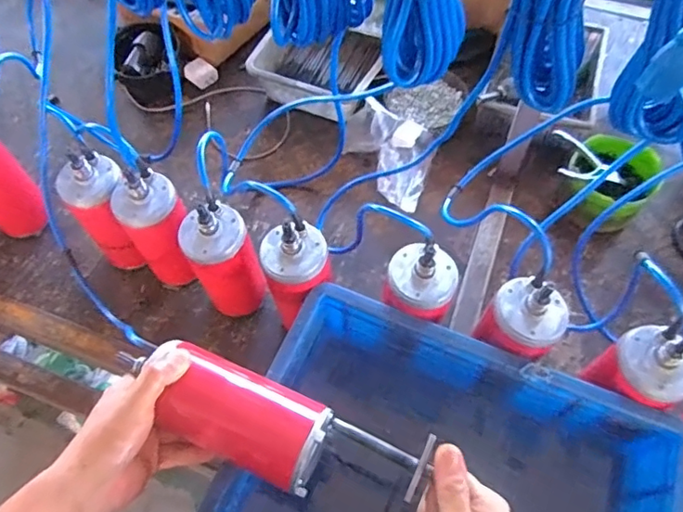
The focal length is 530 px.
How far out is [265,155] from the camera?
85.5cm

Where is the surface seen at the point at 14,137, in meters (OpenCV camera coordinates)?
(-0.582, -0.210, 0.942)

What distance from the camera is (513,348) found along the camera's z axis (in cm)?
55.7

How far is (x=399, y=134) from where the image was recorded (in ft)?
2.69

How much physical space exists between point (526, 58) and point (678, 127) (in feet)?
0.44

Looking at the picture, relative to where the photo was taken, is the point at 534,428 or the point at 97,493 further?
the point at 534,428

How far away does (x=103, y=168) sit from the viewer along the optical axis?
2.102ft

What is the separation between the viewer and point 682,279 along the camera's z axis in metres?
0.75

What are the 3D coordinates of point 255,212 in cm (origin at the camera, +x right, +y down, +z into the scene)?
(-13.1, -6.6, 80.9)

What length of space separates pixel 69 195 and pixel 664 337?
651 millimetres

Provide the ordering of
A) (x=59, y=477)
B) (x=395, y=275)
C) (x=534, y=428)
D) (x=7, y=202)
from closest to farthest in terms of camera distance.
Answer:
(x=59, y=477) < (x=395, y=275) < (x=7, y=202) < (x=534, y=428)

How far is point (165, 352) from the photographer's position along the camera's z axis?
471 mm

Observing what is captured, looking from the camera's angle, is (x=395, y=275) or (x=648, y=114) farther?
(x=395, y=275)

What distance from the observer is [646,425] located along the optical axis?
1.703ft

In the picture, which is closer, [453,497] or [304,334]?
[453,497]

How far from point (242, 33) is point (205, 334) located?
1.822 ft

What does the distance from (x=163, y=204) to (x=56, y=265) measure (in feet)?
0.79

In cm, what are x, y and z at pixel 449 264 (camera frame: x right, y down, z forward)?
(11.5, 0.9, 57.1)

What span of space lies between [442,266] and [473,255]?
214 mm

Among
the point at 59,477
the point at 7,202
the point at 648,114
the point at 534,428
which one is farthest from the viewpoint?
the point at 534,428

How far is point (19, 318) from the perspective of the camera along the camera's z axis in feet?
2.39

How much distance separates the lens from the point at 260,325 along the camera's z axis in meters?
0.72

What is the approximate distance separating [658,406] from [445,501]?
0.795 feet
